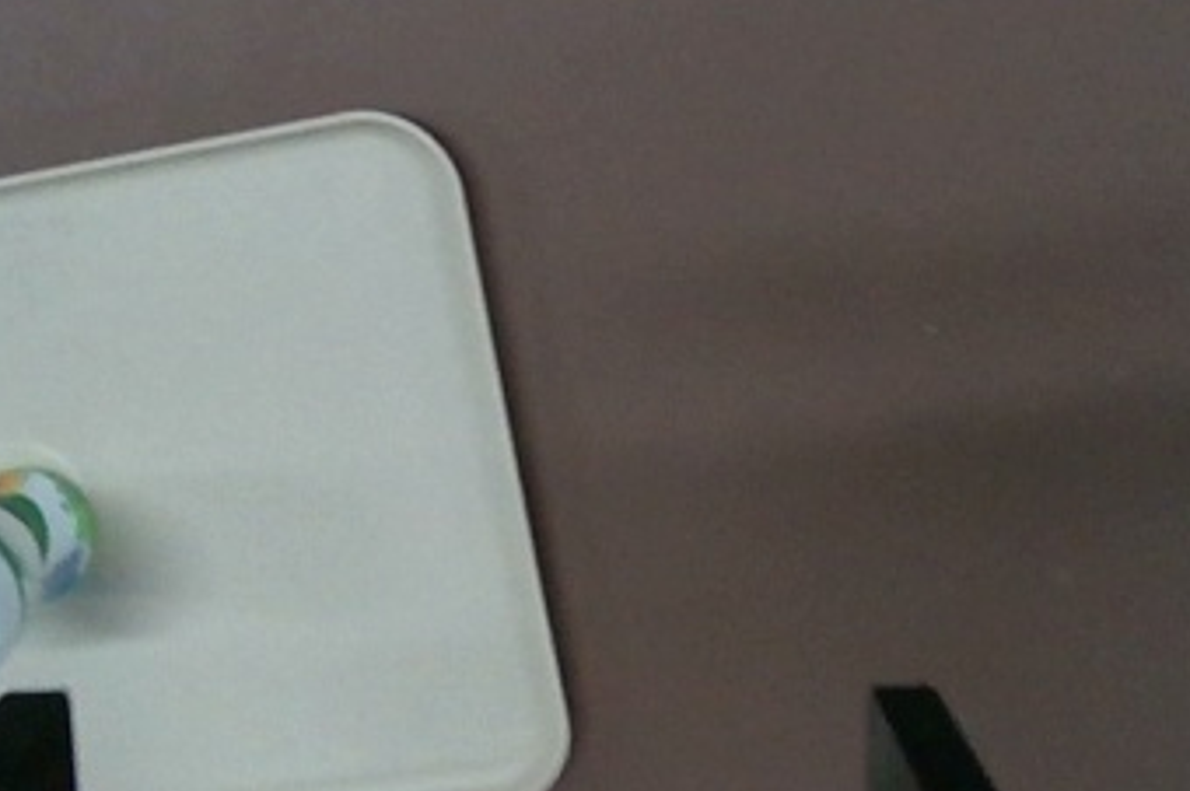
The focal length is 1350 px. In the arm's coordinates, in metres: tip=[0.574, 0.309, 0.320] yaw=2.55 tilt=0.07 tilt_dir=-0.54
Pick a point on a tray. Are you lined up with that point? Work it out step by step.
Tray: at (264, 407)
Going straight down, the gripper lands at: (603, 259)
Error right in the image ~ -0.127 m
Error up in the image ~ -0.054 m
Image right, in the arm's axes = (cos(yaw), sin(yaw)) = (cos(2.55), sin(2.55)) = (-0.830, 0.558)
Image up, in the arm's axes = (-sin(yaw), cos(yaw)) = (-0.558, -0.830)
Move = error right * image right + error up * image up = -0.127 * (-0.830, 0.558) + (-0.054) * (-0.558, -0.830) = (0.136, -0.026) m
Target = tip + move = (0.574, 0.309) + (0.136, -0.026) = (0.710, 0.283) m
Length of the move = sqrt(0.136**2 + (-0.026)**2) = 0.138 m
Lined up (within 0.02 m)? 0.138 >= 0.02, so no
